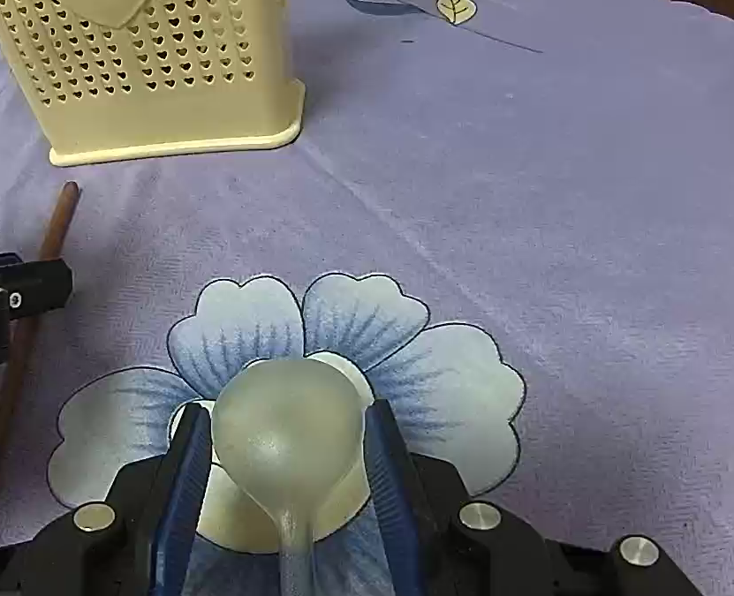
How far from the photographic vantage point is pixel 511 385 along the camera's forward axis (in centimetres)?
15.6

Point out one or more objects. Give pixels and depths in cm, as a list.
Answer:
- translucent spoon (286,433): 12.2 cm

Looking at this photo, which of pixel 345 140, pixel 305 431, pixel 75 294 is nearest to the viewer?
pixel 305 431

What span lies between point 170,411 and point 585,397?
0.124 metres

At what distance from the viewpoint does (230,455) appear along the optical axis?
0.122m

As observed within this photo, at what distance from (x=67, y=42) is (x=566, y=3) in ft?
1.112

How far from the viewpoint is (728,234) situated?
186 millimetres

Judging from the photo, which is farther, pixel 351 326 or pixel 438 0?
pixel 438 0

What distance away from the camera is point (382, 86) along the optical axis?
0.879 feet

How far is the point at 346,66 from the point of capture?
0.935 ft

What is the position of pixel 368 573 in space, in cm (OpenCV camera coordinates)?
(0.2, 6.9, 12.3)

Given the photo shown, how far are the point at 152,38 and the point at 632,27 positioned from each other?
1.037ft

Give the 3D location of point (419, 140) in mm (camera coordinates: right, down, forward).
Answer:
(25, -70, 236)

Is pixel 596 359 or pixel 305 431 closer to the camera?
pixel 305 431

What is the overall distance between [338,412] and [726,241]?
0.170 meters

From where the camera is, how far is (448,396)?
0.509ft

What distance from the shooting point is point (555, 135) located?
234 mm

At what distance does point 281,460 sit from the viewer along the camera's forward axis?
12.0 cm
